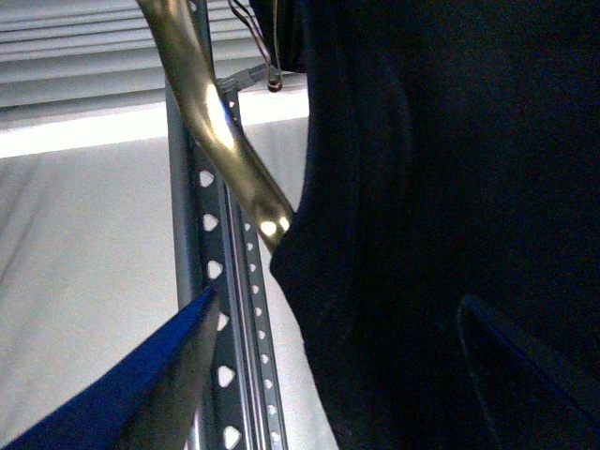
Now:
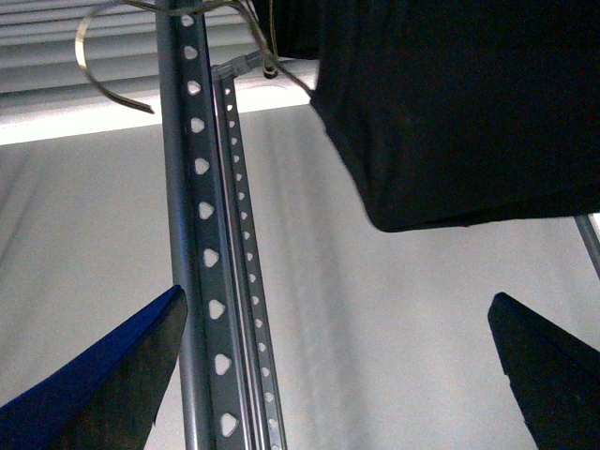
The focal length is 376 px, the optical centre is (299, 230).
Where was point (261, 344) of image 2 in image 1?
[263, 356]
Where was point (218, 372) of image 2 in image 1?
[222, 384]
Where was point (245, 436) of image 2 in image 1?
[248, 449]
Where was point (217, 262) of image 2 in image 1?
[220, 274]
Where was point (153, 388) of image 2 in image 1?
on the gripper
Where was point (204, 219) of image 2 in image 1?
[209, 231]
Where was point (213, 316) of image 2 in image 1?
[216, 327]
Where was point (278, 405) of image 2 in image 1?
[281, 417]
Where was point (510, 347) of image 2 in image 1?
on the gripper
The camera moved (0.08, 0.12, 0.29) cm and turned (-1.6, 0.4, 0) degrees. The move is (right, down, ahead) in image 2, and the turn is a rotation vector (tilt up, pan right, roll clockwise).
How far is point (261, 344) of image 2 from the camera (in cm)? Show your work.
Same point in image 1: (263, 356)
Lens distortion: small
With the camera's turn undone = (263, 356) rotated by (1.6, -0.4, 0) degrees = (261, 345)
Parallax in y = 345 - 344 = 1 px, too small to triangulate
Depth by eye ≈ 88.9 cm
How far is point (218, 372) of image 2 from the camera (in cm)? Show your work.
Same point in image 1: (222, 384)
Lens distortion: small
With the camera's turn undone = (222, 384) rotated by (1.6, -0.4, 0) degrees = (220, 372)
Parallax in x = 220 - 218 = 2 px, too small to triangulate
Depth by eye ≈ 37.1 cm
